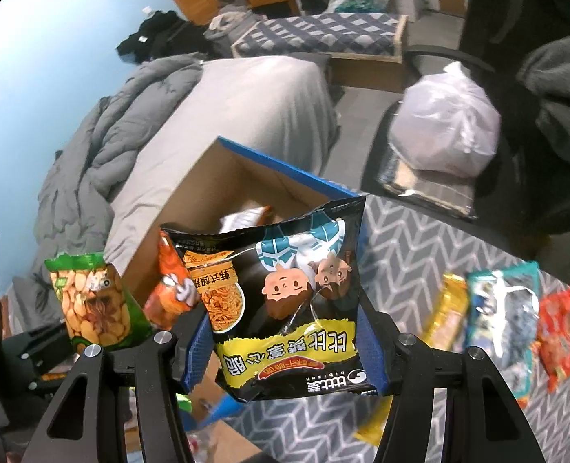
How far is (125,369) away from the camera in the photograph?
0.208ft

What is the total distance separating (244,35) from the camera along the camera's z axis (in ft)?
4.71

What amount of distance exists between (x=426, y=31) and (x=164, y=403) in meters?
2.48

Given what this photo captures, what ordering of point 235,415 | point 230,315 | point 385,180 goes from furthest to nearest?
1. point 385,180
2. point 235,415
3. point 230,315

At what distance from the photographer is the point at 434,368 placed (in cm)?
5.9

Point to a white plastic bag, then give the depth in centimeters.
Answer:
[446, 125], 39.8 centimeters

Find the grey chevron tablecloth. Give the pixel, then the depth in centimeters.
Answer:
(418,248), 28.7 centimeters

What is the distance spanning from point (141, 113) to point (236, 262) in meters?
1.31

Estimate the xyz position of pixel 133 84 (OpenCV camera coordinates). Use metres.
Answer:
(-0.802, -0.771, 0.988)

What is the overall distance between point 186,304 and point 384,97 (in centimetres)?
148.4

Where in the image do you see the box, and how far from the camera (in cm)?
[230,174], 37.7 cm

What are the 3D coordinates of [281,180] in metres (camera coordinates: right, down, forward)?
(-0.004, -0.064, 0.316)

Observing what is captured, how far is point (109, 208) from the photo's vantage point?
997 millimetres

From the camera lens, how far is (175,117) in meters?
1.08

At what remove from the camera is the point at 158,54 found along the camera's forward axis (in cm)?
123.9

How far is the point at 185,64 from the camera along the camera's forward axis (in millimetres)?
1120

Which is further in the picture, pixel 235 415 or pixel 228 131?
pixel 228 131

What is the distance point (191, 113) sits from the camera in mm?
1035

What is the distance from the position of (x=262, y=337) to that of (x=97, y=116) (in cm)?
155.7
